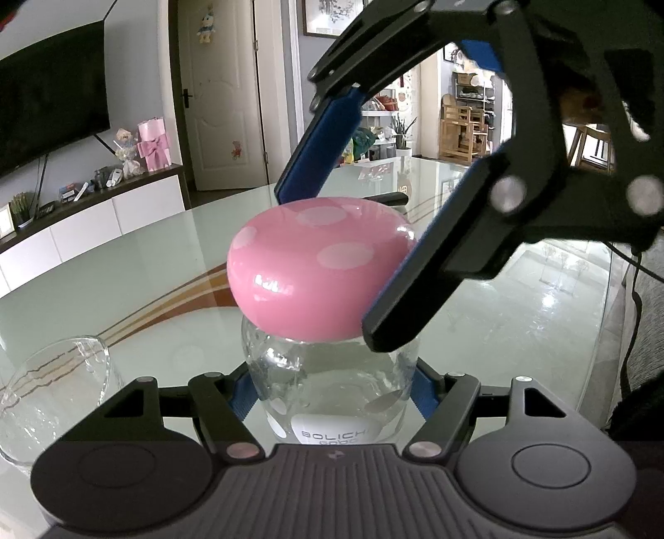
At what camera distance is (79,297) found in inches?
17.07

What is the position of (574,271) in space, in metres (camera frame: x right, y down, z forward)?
(0.434, -0.023, 0.436)

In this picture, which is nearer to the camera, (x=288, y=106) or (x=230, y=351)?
(x=230, y=351)

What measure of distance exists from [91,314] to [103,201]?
1.66 metres

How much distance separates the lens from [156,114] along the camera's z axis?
1855mm

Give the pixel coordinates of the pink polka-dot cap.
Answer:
(320, 270)

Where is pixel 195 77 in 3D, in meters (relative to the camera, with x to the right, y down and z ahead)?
(-1.397, -2.133, 2.502)

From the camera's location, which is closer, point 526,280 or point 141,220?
point 526,280

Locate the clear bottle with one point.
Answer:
(332, 398)

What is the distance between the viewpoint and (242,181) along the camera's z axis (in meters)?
3.26

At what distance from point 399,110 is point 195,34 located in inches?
100.95

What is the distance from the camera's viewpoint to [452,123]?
400.9 centimetres

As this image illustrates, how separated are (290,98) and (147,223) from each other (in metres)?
1.68

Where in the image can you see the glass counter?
(125, 265)

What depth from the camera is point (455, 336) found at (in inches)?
13.08

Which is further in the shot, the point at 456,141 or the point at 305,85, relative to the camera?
the point at 456,141

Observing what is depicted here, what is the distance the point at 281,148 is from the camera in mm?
2849

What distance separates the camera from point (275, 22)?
6.434ft

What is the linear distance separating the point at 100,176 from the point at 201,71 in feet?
5.29

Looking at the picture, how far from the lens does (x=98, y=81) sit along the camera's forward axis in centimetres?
134.8
